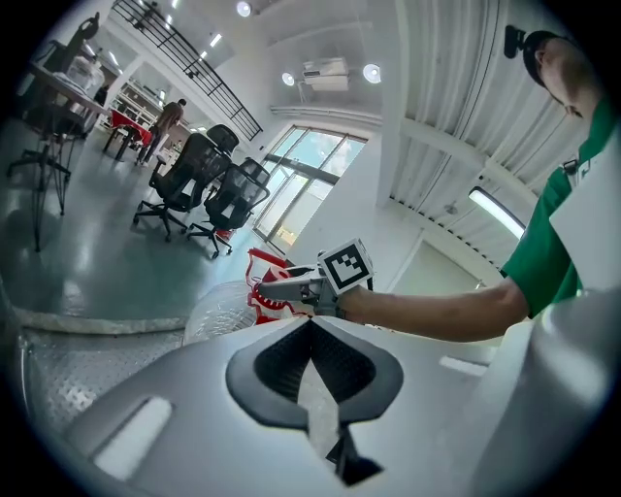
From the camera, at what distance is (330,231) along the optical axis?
333.9 centimetres

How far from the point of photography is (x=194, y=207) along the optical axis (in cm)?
124.7

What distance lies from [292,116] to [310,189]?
3.83 m

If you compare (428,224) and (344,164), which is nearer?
(428,224)

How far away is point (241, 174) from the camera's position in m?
1.26

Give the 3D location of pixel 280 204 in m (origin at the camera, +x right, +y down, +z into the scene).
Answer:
(-0.895, -1.389, 4.504)

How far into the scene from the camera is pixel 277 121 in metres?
5.15

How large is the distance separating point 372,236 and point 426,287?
1.61 meters

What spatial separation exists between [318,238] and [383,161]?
2076mm

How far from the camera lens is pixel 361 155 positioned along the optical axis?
3434mm

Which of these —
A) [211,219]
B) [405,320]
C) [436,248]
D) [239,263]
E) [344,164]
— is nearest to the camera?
[405,320]

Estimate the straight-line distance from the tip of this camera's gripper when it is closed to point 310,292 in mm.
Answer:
131

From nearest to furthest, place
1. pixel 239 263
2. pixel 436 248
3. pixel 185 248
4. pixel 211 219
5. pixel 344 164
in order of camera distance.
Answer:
1. pixel 185 248
2. pixel 211 219
3. pixel 239 263
4. pixel 436 248
5. pixel 344 164

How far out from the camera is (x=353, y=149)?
154.55 inches

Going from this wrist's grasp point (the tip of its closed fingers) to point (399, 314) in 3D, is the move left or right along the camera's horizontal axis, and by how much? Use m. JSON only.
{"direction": "right", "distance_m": 0.147}

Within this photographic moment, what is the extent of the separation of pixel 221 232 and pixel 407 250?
351.5 cm

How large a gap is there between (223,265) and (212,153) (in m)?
1.15

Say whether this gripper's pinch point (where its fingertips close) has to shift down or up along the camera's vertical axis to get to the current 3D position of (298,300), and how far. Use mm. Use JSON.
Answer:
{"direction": "down", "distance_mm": 38}

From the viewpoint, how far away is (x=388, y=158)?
1.72m

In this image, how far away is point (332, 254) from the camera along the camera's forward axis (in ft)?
0.70

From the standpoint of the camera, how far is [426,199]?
2141mm

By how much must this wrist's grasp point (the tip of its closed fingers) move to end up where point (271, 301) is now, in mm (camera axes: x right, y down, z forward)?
(-77, 45, 145)

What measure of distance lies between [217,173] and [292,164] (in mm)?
3999

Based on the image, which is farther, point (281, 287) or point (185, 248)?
point (185, 248)

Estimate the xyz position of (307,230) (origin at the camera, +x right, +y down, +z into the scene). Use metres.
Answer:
(-0.049, -0.427, 3.559)

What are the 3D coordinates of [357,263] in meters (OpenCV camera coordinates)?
(0.072, 0.023, 0.211)

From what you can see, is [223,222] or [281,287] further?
[223,222]
